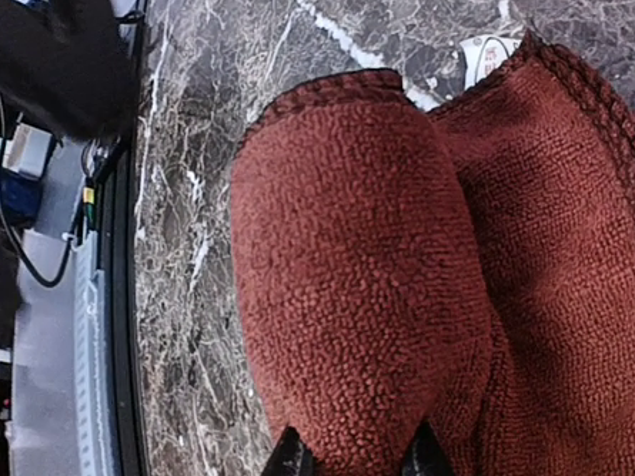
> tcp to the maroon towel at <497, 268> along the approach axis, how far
0.02 m
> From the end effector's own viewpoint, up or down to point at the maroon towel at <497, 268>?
up
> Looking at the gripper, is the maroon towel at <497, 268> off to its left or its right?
right
